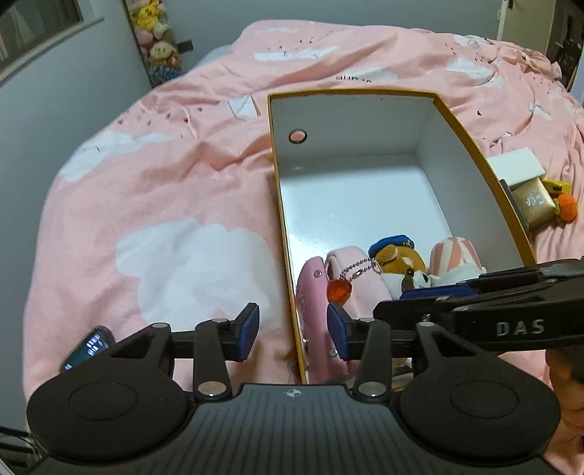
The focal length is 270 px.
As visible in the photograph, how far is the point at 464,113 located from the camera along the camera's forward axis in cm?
42.4

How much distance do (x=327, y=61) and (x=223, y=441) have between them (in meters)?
0.639

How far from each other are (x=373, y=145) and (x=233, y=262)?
0.849ft

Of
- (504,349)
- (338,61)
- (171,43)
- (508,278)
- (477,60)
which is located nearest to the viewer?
(504,349)

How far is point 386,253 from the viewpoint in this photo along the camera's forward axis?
0.775 feet

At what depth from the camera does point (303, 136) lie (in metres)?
0.328

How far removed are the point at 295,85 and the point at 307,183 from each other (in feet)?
0.804

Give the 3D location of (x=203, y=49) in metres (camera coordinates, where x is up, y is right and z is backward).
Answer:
(1.461, -0.680, -1.594)

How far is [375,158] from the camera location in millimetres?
364

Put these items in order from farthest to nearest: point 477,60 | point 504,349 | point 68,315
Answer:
point 477,60, point 68,315, point 504,349

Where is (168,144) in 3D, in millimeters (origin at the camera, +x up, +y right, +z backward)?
(123, -156, -300)

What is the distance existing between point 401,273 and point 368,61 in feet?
1.750

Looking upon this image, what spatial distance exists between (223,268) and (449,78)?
2.080 feet

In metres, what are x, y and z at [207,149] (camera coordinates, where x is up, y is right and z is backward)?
(0.120, -0.111, -0.324)

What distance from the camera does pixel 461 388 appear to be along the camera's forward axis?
5.1 cm

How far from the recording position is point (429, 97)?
0.910 ft

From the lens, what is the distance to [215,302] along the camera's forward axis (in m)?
0.186

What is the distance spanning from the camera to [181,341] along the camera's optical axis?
0.294 ft

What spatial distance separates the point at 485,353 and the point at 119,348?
11.6 cm

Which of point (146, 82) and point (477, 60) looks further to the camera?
point (146, 82)

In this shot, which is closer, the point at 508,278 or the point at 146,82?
the point at 508,278

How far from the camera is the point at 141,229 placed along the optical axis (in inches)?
8.41

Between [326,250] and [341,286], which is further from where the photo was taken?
[326,250]
